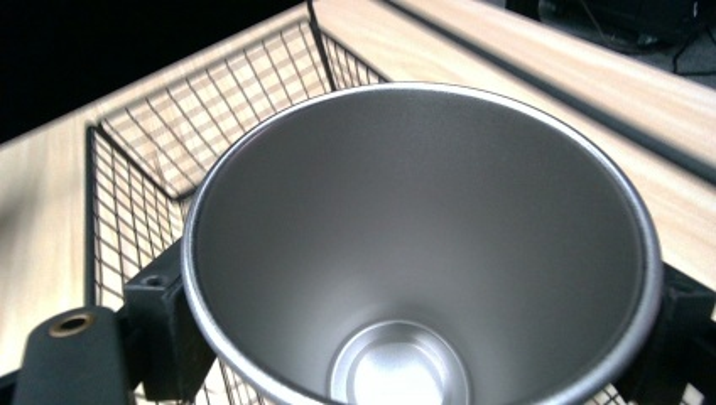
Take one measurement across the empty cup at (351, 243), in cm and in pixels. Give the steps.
True span ≈ 8.5 cm
Opposite edges: (183, 243), (657, 243)
Span in pixels = 657 - 183 = 474 px
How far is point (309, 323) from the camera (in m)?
0.110
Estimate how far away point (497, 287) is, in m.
0.100
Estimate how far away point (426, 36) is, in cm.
33.4
